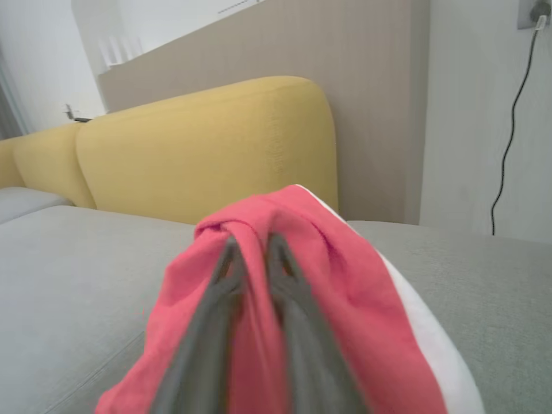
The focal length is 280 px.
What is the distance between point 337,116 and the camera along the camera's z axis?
0.823 metres

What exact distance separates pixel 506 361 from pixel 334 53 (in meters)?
0.746

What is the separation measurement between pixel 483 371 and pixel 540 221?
33.81 inches

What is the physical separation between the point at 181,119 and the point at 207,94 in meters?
0.095

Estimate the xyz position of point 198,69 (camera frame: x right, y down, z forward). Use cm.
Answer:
(-28.9, -51.2, 104.3)

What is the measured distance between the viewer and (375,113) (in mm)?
769

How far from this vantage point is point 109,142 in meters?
1.005

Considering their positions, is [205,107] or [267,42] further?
[267,42]

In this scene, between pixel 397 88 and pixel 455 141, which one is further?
pixel 455 141

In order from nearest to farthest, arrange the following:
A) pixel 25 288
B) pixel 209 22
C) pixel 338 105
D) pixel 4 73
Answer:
1. pixel 25 288
2. pixel 338 105
3. pixel 209 22
4. pixel 4 73

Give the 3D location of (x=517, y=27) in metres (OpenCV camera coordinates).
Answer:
(0.615, -0.457, 0.742)

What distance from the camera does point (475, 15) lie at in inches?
30.56

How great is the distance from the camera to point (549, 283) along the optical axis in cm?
36.4

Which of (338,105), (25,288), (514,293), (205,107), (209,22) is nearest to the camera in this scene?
(514,293)

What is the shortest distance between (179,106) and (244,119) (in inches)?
10.04

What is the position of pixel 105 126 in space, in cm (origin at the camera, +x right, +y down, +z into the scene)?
(-65.2, -30.9, 103.7)

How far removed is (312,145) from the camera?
700 millimetres

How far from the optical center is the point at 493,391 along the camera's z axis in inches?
9.44

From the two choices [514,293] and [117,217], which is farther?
[117,217]

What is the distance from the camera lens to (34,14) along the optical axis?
154.5 centimetres

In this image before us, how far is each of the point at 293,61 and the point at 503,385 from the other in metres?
0.839

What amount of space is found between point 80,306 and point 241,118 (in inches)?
19.31

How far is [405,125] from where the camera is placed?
2.437ft
